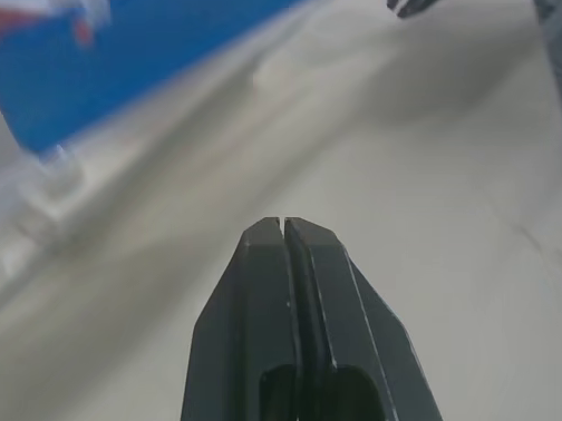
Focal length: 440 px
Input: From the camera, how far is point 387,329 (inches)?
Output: About 2.6 inches from the camera.
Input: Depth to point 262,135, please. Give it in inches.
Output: Its depth is about 7.6 inches.
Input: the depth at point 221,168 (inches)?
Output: That's 7.0 inches.
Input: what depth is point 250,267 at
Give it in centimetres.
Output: About 7.2 centimetres from the camera.
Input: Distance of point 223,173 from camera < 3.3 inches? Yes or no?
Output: No.
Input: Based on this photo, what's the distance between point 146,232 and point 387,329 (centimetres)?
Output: Approximately 10.6 centimetres.
